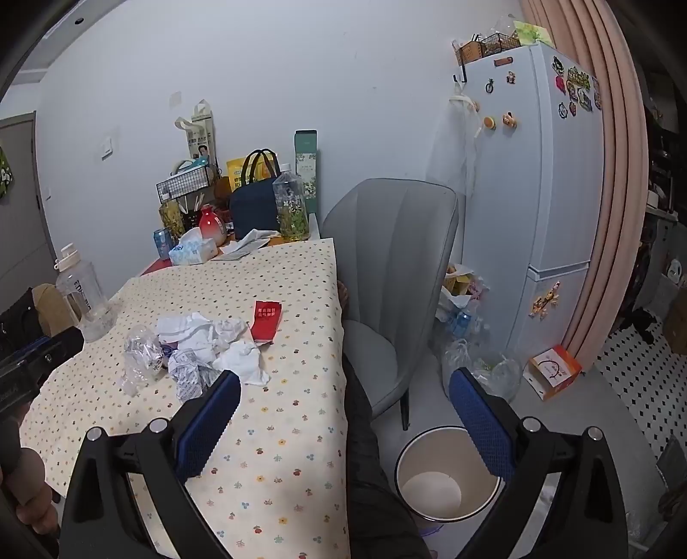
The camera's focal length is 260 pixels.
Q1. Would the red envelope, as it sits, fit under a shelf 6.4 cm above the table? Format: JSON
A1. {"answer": true}

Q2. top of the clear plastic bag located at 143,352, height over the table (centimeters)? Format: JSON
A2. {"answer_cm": 6.9}

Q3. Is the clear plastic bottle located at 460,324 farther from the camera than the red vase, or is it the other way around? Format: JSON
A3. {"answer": "clear plastic bottle"}

